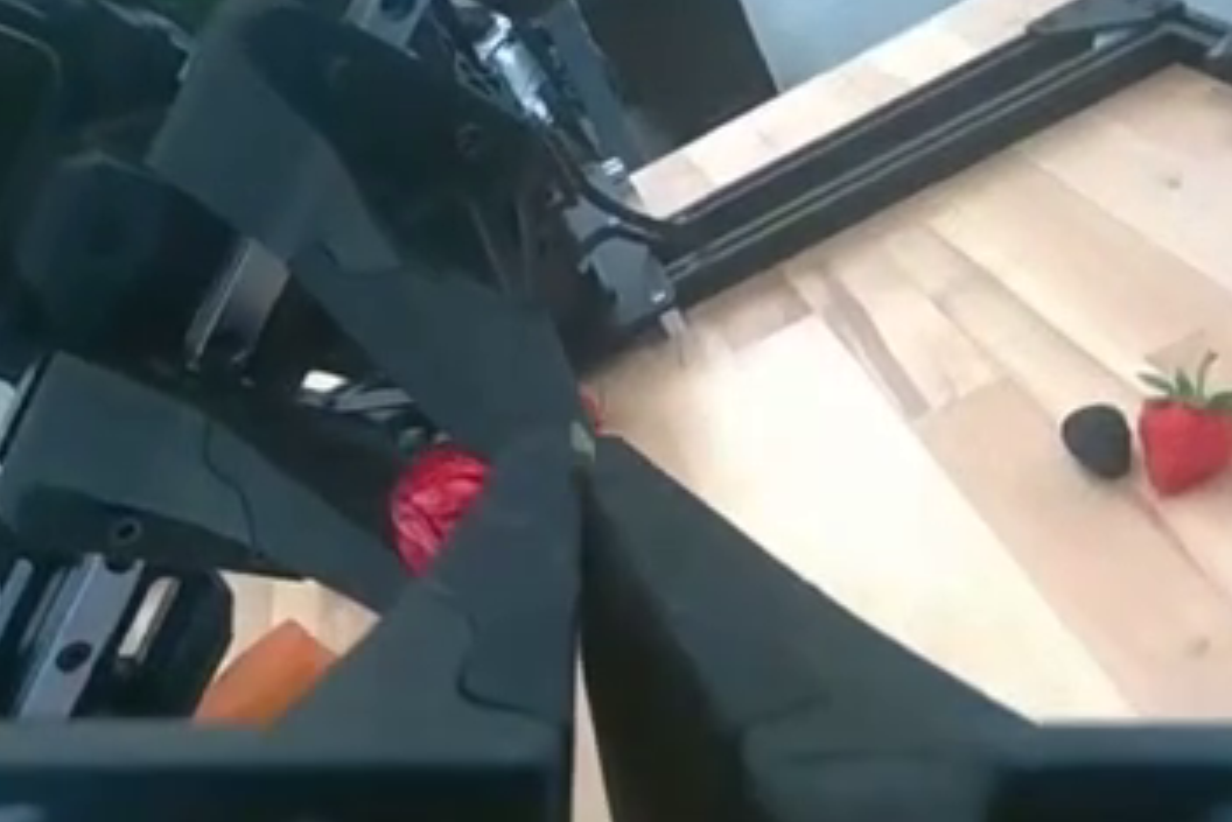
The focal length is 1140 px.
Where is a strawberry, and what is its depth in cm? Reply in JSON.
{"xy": [1188, 421], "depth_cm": 40.4}
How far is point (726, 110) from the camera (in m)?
2.52
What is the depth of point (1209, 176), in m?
0.53
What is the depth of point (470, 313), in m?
0.14
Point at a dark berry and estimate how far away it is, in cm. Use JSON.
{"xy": [1093, 431], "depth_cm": 43.0}
